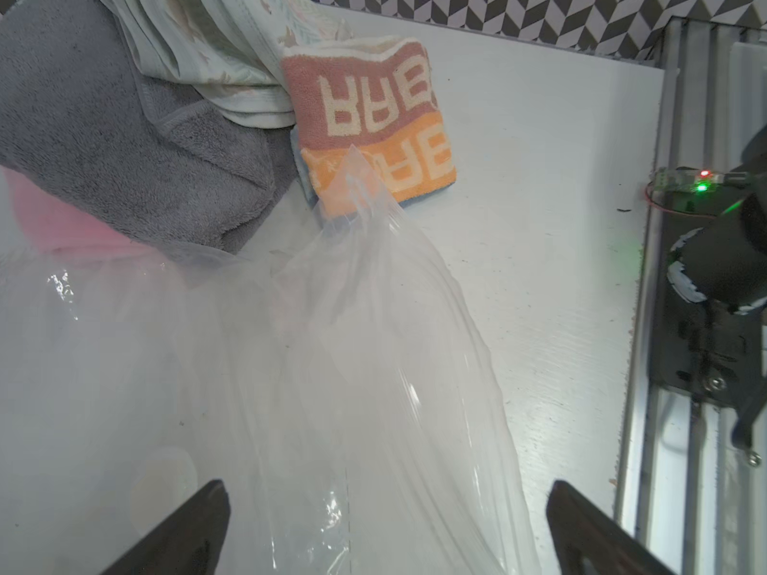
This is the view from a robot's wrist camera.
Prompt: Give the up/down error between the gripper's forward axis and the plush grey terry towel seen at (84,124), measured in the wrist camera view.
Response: Up by 8.7 cm.

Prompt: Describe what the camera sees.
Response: A white surface holds several cloths, including a dark grey one, a pink one, a pale patterned one and a folded one with large letters. A clear plastic bag or sheet covers much of the foreground, with dark gripper tips at the bottom edge. On the right are metal rails with a black device and small red and green lights, and a geometric black, grey and white pattern runs along the top.

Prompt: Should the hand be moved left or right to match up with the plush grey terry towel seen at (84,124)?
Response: Left.

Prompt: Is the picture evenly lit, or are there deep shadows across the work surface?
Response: The work surface is fairly evenly lit, without deep shadows across it.

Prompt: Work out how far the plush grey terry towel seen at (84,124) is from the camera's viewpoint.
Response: About 23.3 cm.

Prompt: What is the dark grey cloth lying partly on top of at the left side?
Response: It is lying partly on top of a pink cloth.

